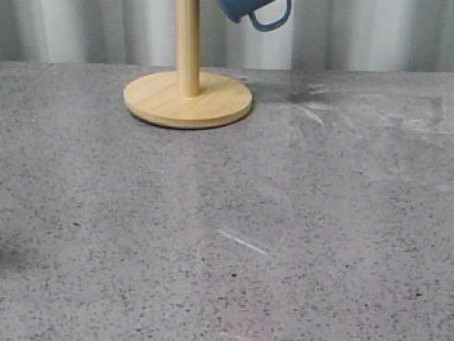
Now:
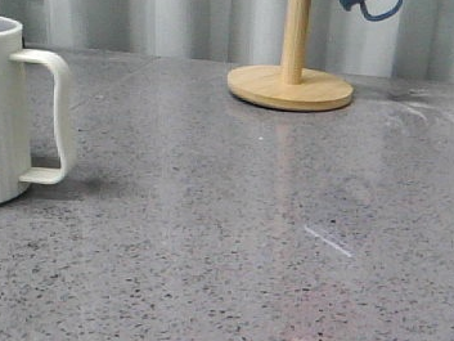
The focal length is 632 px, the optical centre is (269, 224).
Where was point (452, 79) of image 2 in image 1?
[350, 66]
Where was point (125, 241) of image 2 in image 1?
[29, 331]
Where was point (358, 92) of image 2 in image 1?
[258, 94]
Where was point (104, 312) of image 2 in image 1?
out of view
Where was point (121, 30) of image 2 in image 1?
[8, 36]
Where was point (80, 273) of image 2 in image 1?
out of view
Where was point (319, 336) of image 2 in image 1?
out of view
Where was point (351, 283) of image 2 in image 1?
out of view
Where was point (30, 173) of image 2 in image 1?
out of view
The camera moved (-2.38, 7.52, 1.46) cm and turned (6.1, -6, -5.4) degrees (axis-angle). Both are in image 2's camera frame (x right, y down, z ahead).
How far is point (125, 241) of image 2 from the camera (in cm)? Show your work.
Match in image 1: (29, 331)
Lens distortion: small
With the camera's turn undone = (29, 331) rotated by (-6.1, 6, 5.4) degrees = (86, 377)
Shift in y = 377 - 241 = 136 px
Pixels from centre = 377 - 224 = 153 px
Depth = (focal length * move down - pixels from centre * move ahead) / shift = (632 * 7.52 - 153 * 1.46) / 136 = (4752.64 - 223.38) / 136 = 4529.26 / 136 = 33.3 cm
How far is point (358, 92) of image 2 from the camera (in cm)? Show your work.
Match in image 1: (258, 94)
Lens distortion: small
With the camera's turn undone = (258, 94) rotated by (-6.1, 6, 5.4) degrees = (333, 165)
Shift in y = 165 - 92 = 73 px
Pixels from centre = 165 - 224 = -59 px
Depth = (focal length * move down - pixels from centre * move ahead) / shift = (632 * 7.52 - (-59) * 1.46) / 73 = (4752.64 - (-86.14)) / 73 = 4838.78 / 73 = 66.3 cm
